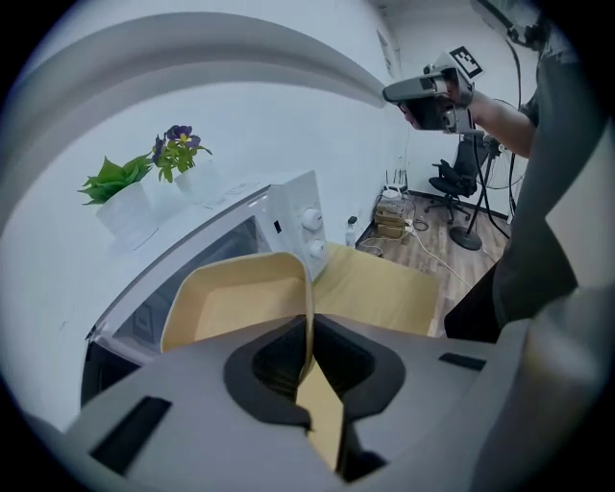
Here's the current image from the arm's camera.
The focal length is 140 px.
Q1. how far away is the surface at <373, 173> from the camera in this shot
Use centimetres. Answer in JSON.
A1. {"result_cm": 128.0}

Q2. Give me the direct distance from the surface at <373, 173> to the surface at <397, 317>. Use centimetres. Answer in JSON.
A2. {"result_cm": 141.7}

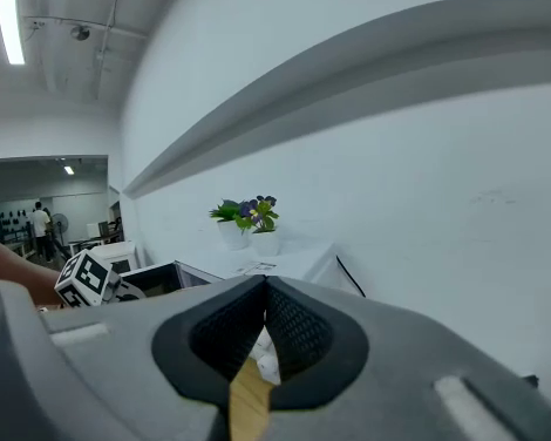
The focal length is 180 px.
Q3. how far away is the surface at <130, 75> from the camera in this shot
Use centimetres. Answer in JSON.
A3. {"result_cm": 142.5}

Q4. Give me the direct distance from the surface at <263, 178> to the surface at <361, 148>. Use centimetres. Answer in JSON.
A4. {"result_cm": 36.9}

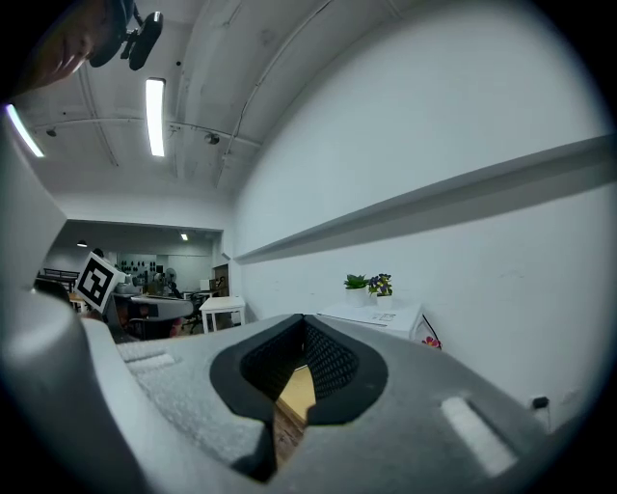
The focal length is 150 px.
Q5. how far away is the surface at <182, 202> from the camera in this shot
Use centimetres. Answer in JSON.
A5. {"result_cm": 243.9}

Q6. Give me the direct distance from the surface at <209, 312> to the surface at <229, 235>. Use centimetres. Answer in JSON.
A6. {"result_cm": 182.1}

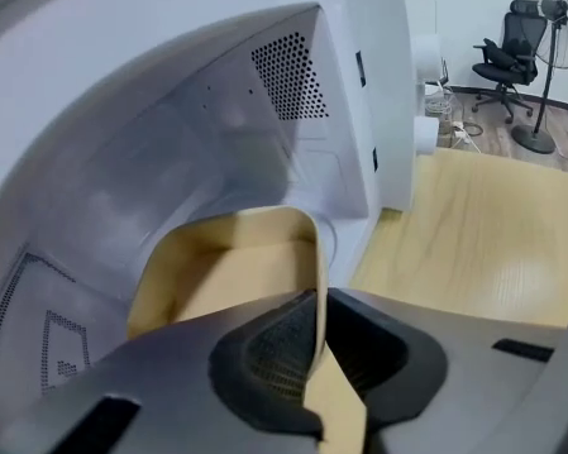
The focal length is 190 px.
Q7. how far away is the surface at <308, 130> from the camera in this shot
Use centimetres. Answer in JSON.
A7. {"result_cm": 14.4}

Q8. Give me the direct distance from the surface at <182, 113> to the surface at <308, 130>. Use centimetres. Answer in JSON.
A8. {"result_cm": 22.5}

